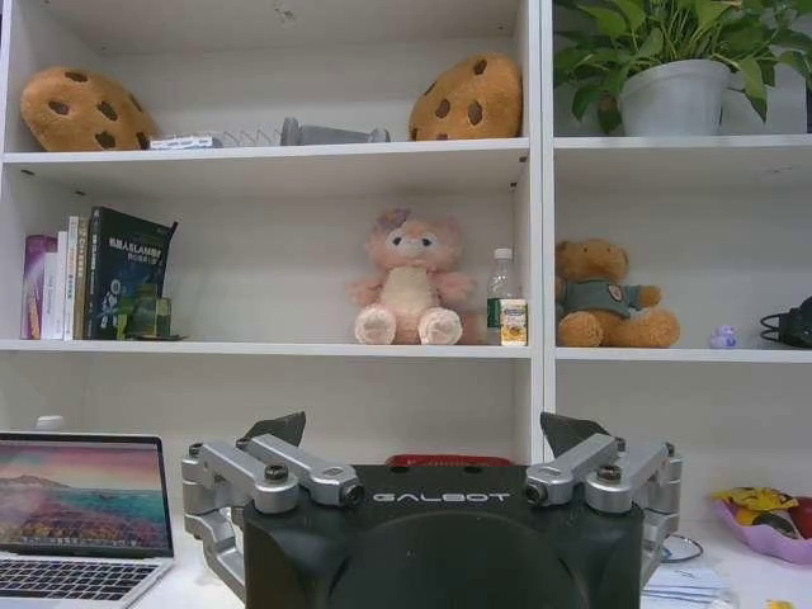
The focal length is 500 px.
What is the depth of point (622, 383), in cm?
101.0
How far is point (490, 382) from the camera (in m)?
1.039
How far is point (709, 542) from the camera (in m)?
0.876
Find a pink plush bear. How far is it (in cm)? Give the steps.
Position in the image: (407, 301)
Edges: (371, 277), (468, 277)
Size in pixels = 468 − 371 = 97 px
Actual size ≈ 18.7 cm
Distance = focal length × actual size ÷ size in pixels = 500 × 18.7 ÷ 97 = 96.4 cm
